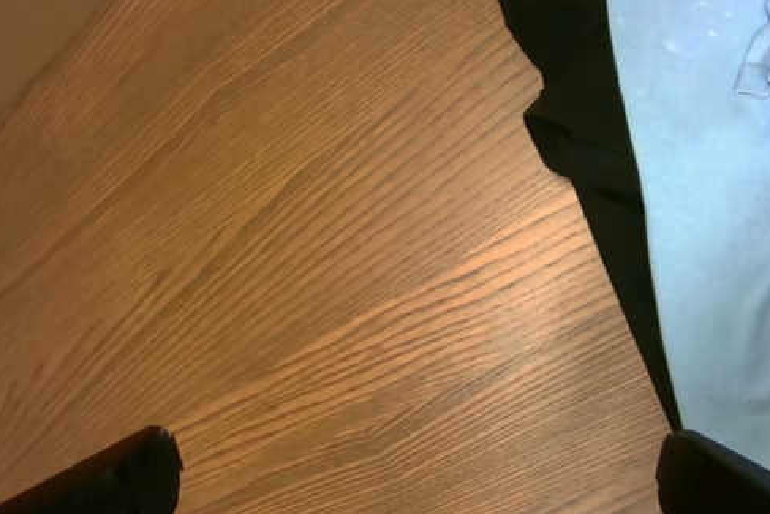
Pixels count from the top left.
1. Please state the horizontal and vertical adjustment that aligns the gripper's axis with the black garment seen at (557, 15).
right: 8.1 cm; up: 8.2 cm
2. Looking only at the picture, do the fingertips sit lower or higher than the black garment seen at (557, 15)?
lower
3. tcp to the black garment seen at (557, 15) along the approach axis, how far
26.7 cm
